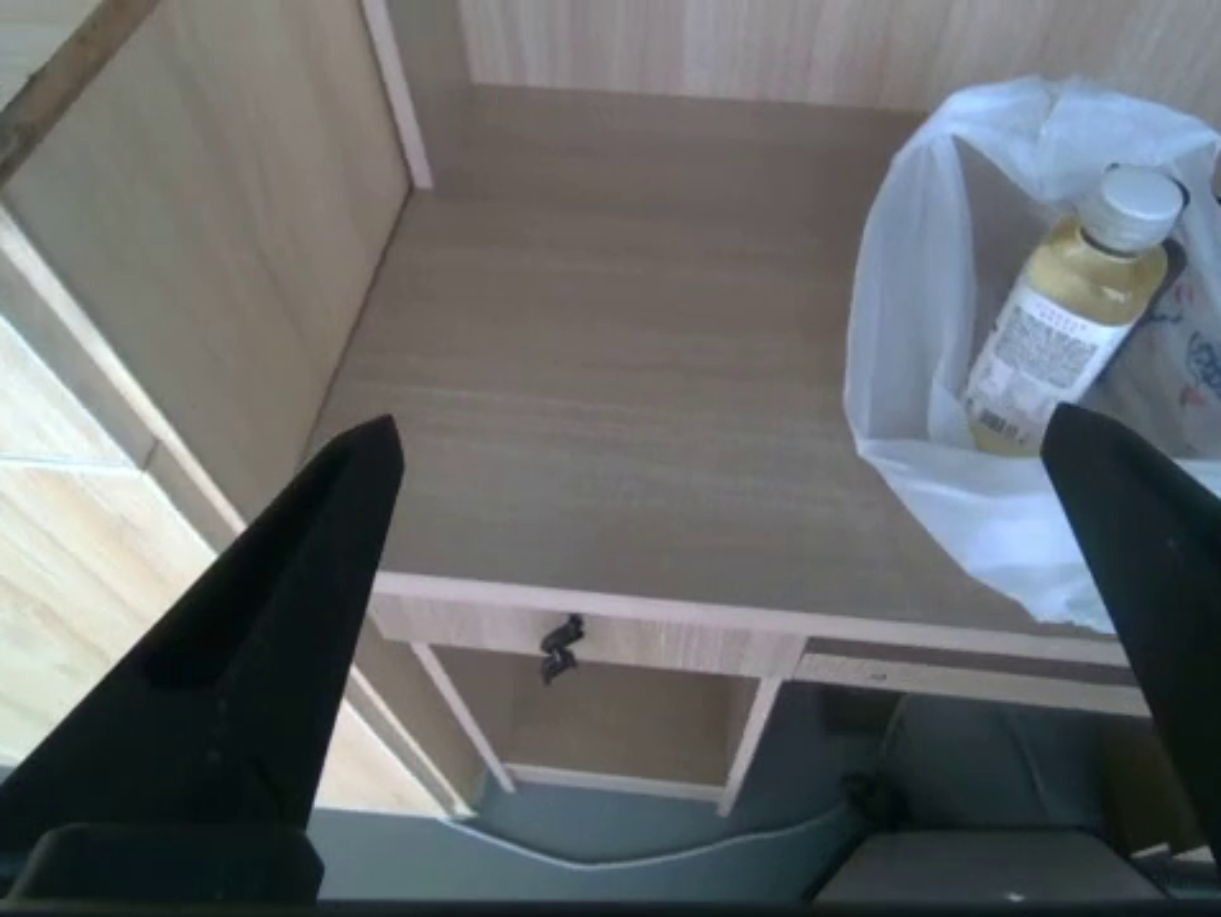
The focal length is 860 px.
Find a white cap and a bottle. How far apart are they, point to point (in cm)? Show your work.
White cap: at (1132, 208), depth ≈ 37.2 cm
Bottle: at (1097, 266), depth ≈ 39.4 cm
Offset across the image ≈ 2.1 cm
Depth offset = 39.4 − 37.2 = 2.2 cm
Distance = √(offset across the image² + depth offset²) = √(2.1² + 2.2²) = 3.0 cm
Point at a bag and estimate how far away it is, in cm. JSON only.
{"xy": [1206, 384], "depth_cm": 46.1}
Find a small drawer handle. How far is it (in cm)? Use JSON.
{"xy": [558, 662], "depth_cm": 50.5}
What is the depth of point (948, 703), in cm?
110.6
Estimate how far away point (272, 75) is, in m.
0.43
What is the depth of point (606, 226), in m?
0.61
